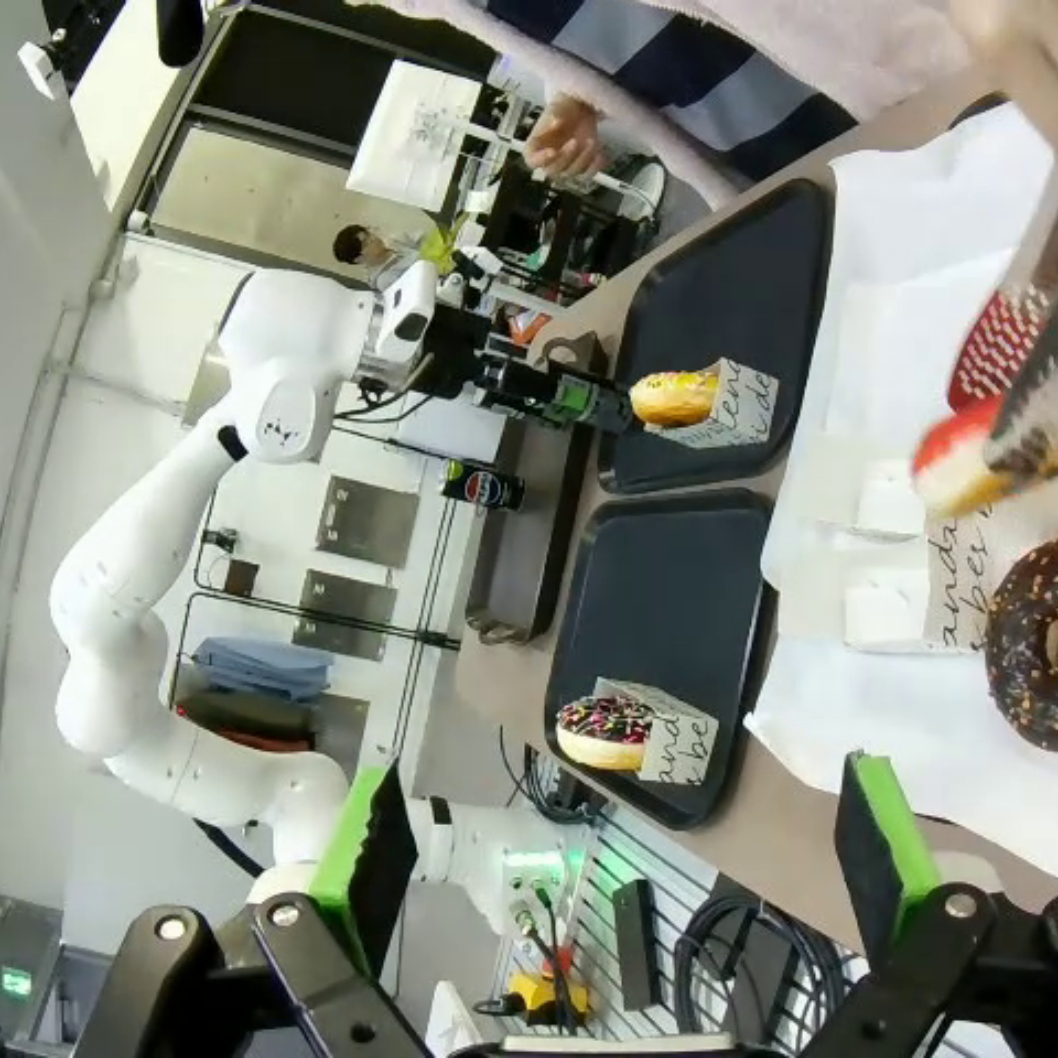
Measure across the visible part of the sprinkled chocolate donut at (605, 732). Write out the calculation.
Actual size ≈ 5.0 cm
Opposite edges: (601, 768), (606, 697)
Size in the image = sqrt((606 - 601)^2 + (768 - 697)^2) = 71 px
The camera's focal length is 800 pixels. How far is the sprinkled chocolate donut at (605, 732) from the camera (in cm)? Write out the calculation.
Depth = focal length * actual size / size in the image = 800 * 5.0 / 71 = 56.3 cm
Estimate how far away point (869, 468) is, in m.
0.44
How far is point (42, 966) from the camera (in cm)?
324.0
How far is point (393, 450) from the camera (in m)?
4.06
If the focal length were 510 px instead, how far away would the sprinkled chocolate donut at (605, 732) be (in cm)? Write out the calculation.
Depth = focal length * actual size / size in the image = 510 * 5.0 / 71 = 35.9 cm
